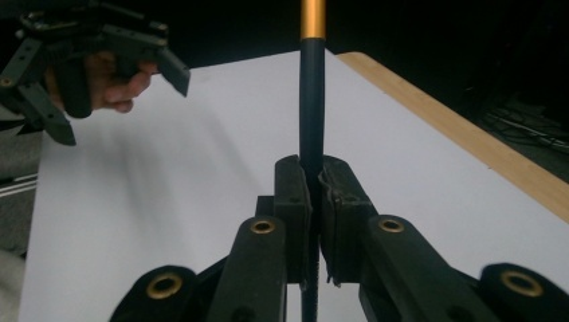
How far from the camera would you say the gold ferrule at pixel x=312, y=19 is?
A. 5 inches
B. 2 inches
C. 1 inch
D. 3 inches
D
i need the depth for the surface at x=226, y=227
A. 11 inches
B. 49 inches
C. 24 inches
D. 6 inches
A
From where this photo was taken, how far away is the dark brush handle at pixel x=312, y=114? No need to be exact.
4 inches
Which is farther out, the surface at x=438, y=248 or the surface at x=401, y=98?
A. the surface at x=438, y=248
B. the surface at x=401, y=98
B
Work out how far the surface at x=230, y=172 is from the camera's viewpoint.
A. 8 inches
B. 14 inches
B
